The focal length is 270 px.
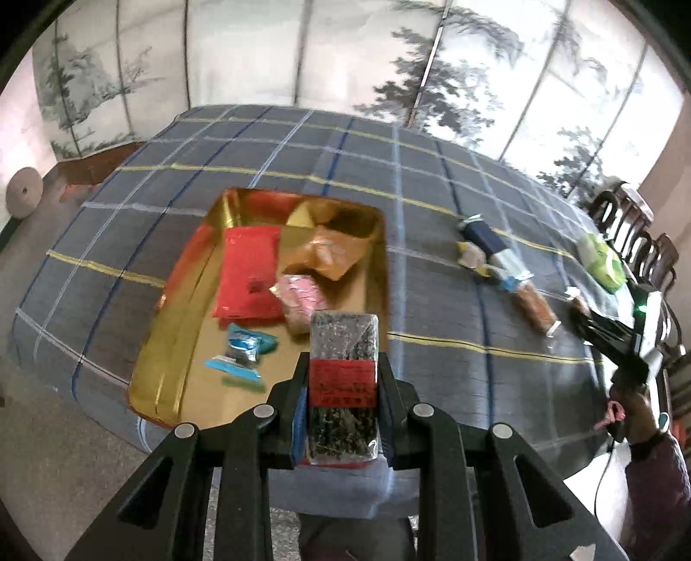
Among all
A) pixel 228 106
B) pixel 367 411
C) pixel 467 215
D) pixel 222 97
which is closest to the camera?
pixel 367 411

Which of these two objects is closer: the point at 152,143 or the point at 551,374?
the point at 551,374

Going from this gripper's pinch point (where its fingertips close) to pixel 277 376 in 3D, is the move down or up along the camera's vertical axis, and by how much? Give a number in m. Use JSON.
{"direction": "down", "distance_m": 0.034}

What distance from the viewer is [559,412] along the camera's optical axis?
21.6cm

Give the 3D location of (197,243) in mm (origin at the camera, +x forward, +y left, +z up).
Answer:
(217, 136, 47)

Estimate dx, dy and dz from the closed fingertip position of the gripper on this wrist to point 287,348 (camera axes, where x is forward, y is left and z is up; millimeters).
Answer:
(92, 49, -12)

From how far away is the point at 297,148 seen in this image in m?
0.412

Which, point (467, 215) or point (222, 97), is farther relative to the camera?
point (222, 97)

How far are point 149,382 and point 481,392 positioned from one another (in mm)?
290

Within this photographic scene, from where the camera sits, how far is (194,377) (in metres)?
0.192

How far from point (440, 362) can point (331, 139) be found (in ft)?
1.432

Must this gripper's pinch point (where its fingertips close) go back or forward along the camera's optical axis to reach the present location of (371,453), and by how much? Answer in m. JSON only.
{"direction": "back", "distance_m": 0.040}

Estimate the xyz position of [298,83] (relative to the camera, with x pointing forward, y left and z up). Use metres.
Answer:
(0.829, 0.190, 0.862)

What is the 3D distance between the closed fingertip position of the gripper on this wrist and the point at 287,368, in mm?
99

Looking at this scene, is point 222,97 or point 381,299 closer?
point 381,299

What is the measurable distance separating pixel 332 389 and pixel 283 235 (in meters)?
0.227

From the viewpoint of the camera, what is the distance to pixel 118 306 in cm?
20.6

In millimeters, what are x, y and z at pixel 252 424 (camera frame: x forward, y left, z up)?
(68, 27, -39)

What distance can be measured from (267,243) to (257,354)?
0.381 feet

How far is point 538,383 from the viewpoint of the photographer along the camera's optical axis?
0.768ft

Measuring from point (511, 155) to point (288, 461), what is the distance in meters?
1.421

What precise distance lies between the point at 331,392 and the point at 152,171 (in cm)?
47.3

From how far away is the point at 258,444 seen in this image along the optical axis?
6.2cm

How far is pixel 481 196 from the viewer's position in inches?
16.91

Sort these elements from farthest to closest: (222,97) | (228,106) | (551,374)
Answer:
(222,97) → (228,106) → (551,374)

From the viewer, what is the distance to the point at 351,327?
0.102 m

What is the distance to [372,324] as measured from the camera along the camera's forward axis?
0.340ft
